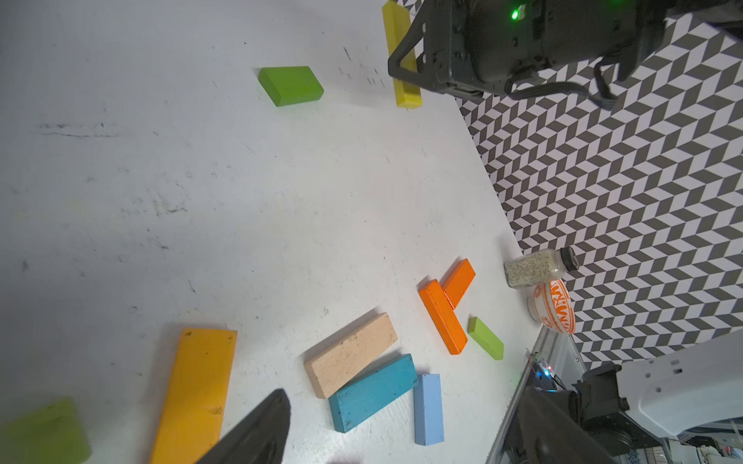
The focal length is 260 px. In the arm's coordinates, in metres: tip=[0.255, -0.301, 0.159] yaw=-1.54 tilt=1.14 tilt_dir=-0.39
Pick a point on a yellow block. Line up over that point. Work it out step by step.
Yellow block: at (189, 429)
Spot straight below the gripper: (264, 395)
Error right in the picture ≈ -0.042 m
Error up in the picture ≈ -0.016 m
Picture right, in the arm's axes = (cos(yaw), sin(yaw)) = (cos(-1.54), sin(-1.54)) = (0.031, -1.000)
Picture up, in the arm's axes = (-sin(yaw), cos(yaw)) = (1.000, 0.031)
Move = error right × picture right + error up × picture up = -0.042 × (0.031, -1.000) + (-0.016) × (1.000, 0.031) = (-0.017, 0.042) m
New position = tip + move = (0.255, -0.301) + (-0.017, 0.042) = (0.238, -0.259) m
Length of the move = √((-0.017)² + 0.042²) = 0.045 m
Already lined up (within 0.02 m)? 0.045 ≥ 0.02, so no
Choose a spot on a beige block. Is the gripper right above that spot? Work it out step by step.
Beige block: at (344, 360)
Spot straight below the gripper: (264, 395)
Error right in the picture ≈ 0.058 m
Error up in the picture ≈ 0.025 m
Picture right, in the arm's axes = (cos(yaw), sin(yaw)) = (cos(-1.54), sin(-1.54)) = (0.031, -1.000)
Picture up, in the arm's axes = (-sin(yaw), cos(yaw)) = (1.000, 0.031)
Move = error right × picture right + error up × picture up = 0.058 × (0.031, -1.000) + 0.025 × (1.000, 0.031) = (0.027, -0.057) m
New position = tip + move = (0.255, -0.301) + (0.027, -0.057) = (0.282, -0.358) m
Length of the move = √(0.027² + (-0.057)²) = 0.063 m
Lined up (within 0.02 m)? 0.063 ≥ 0.02, so no
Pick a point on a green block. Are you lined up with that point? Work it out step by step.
Green block: at (290, 84)
Spot straight below the gripper: (264, 395)
Error right in the picture ≈ -0.044 m (measured parallel to the ground, though from here the point appears right of the landing spot)
Error up in the picture ≈ 0.263 m
Picture right, in the arm's axes = (cos(yaw), sin(yaw)) = (cos(-1.54), sin(-1.54)) = (0.031, -1.000)
Picture up, in the arm's axes = (-sin(yaw), cos(yaw)) = (1.000, 0.031)
Move = error right × picture right + error up × picture up = -0.044 × (0.031, -1.000) + 0.263 × (1.000, 0.031) = (0.262, 0.052) m
New position = tip + move = (0.255, -0.301) + (0.262, 0.052) = (0.517, -0.249) m
Length of the move = √(0.262² + 0.052²) = 0.267 m
Lined up (within 0.02 m)? 0.267 ≥ 0.02, so no
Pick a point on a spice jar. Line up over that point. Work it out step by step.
Spice jar: at (545, 265)
Spot straight below the gripper: (264, 395)
Error right in the picture ≈ 0.401 m
Error up in the picture ≈ 0.190 m
Picture right, in the arm's axes = (cos(yaw), sin(yaw)) = (cos(-1.54), sin(-1.54)) = (0.031, -1.000)
Picture up, in the arm's axes = (-sin(yaw), cos(yaw)) = (1.000, 0.031)
Move = error right × picture right + error up × picture up = 0.401 × (0.031, -1.000) + 0.190 × (1.000, 0.031) = (0.202, -0.395) m
New position = tip + move = (0.255, -0.301) + (0.202, -0.395) = (0.457, -0.696) m
Length of the move = √(0.202² + (-0.395)²) = 0.444 m
Already lined up (within 0.02 m)? 0.444 ≥ 0.02, so no
